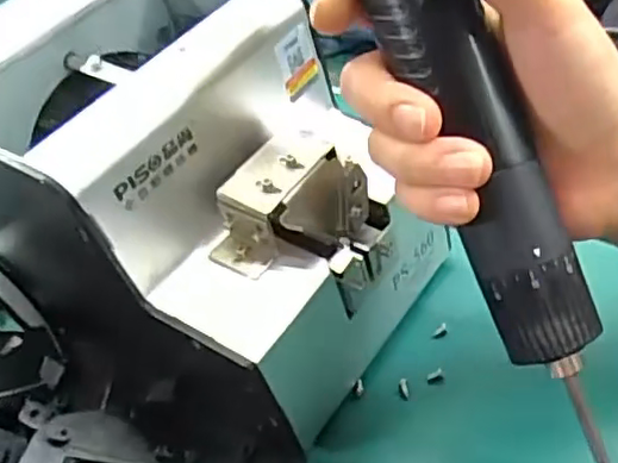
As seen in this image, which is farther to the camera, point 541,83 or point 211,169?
point 211,169

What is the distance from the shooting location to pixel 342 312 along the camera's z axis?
0.305 meters

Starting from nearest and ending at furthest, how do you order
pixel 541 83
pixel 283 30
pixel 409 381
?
pixel 541 83 → pixel 283 30 → pixel 409 381

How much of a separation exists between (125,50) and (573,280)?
0.762 feet

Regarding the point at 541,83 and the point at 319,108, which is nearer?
the point at 541,83

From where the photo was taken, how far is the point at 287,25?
0.980 ft

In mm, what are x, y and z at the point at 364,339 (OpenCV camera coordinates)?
(26, 48, 327)

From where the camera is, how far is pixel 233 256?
0.970ft

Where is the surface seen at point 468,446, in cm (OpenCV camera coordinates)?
(6.7, 9.0, 30.3)

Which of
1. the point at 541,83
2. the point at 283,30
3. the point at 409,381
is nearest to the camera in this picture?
the point at 541,83

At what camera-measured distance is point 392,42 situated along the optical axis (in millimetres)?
233

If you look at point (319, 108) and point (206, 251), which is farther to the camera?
point (319, 108)

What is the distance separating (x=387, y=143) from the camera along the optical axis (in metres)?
0.236

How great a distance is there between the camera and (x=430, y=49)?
0.730 ft

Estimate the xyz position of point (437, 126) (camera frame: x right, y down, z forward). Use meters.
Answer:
(0.040, -0.033, 0.224)

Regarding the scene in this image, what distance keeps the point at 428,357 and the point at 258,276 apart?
0.323ft

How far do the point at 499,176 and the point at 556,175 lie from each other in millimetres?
25

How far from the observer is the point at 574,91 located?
0.711 feet

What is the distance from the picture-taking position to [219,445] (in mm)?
322

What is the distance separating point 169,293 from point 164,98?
7.3 centimetres

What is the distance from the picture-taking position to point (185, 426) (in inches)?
12.79

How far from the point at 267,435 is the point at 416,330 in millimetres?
82
